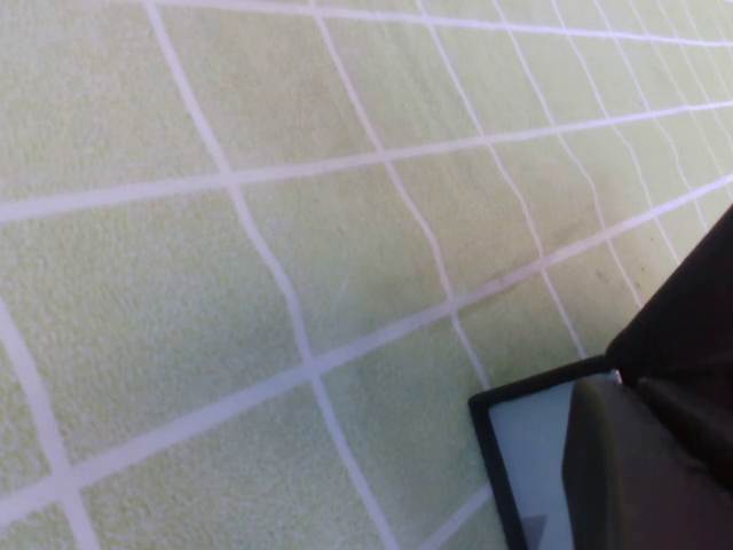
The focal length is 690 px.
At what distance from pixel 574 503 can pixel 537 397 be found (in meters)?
0.04

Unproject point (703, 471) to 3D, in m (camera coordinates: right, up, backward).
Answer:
(0.041, -0.022, -0.083)

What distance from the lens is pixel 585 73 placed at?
0.880ft

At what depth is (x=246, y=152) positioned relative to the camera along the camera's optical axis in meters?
0.14

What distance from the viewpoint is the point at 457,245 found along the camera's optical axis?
0.17 meters

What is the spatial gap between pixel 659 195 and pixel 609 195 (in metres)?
0.04

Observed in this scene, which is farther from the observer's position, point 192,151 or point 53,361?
point 192,151

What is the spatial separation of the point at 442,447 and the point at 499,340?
3.7 centimetres

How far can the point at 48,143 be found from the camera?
11.0 centimetres

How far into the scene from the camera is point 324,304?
0.14m

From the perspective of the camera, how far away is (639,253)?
0.24 meters

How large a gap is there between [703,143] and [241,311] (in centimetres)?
28.9

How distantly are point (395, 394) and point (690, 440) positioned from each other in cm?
6.2

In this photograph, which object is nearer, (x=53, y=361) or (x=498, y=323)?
(x=53, y=361)

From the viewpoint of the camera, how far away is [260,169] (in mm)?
138

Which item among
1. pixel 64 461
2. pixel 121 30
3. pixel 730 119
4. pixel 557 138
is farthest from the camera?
pixel 730 119

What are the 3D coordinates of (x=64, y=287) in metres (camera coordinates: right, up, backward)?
(-0.044, 0.000, -0.103)

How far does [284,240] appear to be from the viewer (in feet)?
0.44

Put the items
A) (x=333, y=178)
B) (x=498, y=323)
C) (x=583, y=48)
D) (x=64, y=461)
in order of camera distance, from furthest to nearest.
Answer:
1. (x=583, y=48)
2. (x=498, y=323)
3. (x=333, y=178)
4. (x=64, y=461)

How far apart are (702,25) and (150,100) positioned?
0.40m

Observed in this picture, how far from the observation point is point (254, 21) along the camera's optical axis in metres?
0.15

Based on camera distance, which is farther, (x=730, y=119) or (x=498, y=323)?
(x=730, y=119)

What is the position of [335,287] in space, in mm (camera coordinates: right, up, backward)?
(-5, -1, -139)
